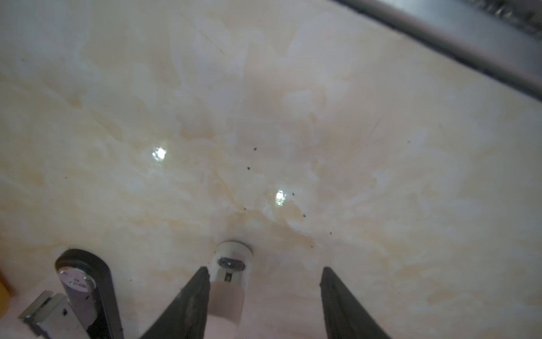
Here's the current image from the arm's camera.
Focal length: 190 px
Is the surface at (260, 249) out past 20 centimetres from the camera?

no

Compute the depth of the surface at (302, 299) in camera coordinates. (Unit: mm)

151 millimetres

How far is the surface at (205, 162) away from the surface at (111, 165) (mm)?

56 millimetres

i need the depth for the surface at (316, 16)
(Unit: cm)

7.2 centimetres

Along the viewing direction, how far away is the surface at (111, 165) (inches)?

4.3 inches

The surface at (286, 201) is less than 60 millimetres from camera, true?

no

